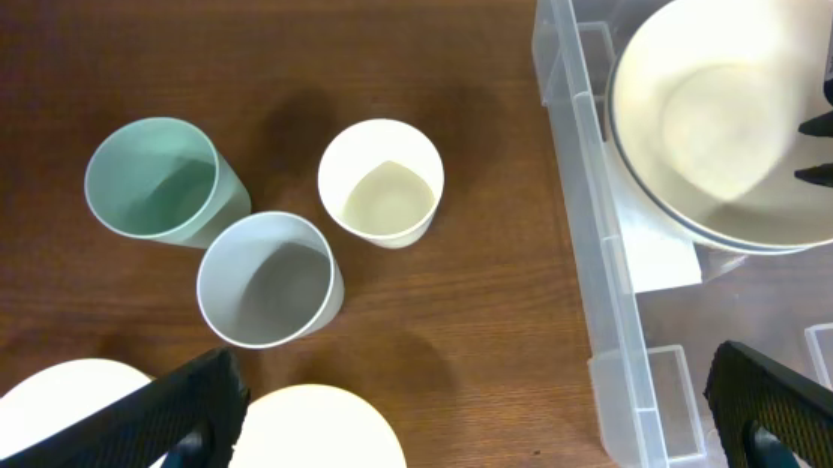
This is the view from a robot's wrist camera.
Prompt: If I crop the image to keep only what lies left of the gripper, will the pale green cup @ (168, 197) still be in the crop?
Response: yes

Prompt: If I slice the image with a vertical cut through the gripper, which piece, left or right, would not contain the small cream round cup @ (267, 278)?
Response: right

